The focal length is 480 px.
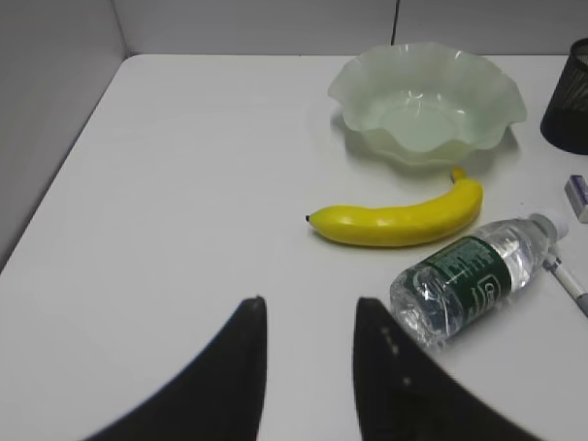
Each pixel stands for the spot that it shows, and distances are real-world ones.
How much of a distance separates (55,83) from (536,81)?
0.603m

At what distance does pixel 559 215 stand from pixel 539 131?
0.183 m

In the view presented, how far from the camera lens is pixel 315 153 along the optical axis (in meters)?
0.551

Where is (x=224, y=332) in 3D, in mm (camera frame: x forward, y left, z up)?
(98, 14, -23)

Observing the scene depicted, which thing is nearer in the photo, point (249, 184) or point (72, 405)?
point (72, 405)

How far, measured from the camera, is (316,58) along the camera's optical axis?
69.5 cm

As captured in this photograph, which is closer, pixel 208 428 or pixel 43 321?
pixel 208 428

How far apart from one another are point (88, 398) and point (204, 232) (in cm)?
17.5

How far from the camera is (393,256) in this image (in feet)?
1.471

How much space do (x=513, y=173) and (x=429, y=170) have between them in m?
0.091

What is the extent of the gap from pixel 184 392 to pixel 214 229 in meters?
0.403

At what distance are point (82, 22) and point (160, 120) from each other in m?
0.148

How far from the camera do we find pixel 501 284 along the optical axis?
0.377 metres

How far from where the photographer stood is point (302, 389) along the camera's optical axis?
0.367m

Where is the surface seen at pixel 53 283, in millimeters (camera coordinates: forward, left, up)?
(438, 216, -57)

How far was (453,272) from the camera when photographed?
36.7 centimetres

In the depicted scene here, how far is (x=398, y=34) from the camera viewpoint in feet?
2.227

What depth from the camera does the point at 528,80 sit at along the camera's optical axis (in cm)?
64.5

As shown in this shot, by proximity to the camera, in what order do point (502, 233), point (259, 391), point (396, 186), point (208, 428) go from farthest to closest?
point (396, 186)
point (502, 233)
point (259, 391)
point (208, 428)

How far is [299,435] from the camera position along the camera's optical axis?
34.5cm

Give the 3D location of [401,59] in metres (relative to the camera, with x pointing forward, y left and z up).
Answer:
(0.591, -0.134, 0.201)

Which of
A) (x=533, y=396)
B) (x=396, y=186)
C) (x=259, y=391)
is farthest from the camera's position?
(x=396, y=186)

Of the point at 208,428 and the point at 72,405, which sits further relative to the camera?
the point at 72,405
